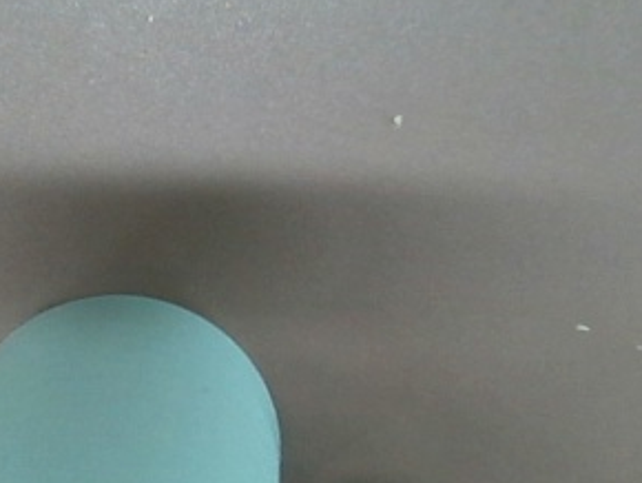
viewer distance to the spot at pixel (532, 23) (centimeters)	19.0
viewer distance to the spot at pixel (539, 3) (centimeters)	18.9
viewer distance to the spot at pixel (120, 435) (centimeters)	13.4
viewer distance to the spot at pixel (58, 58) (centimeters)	17.6
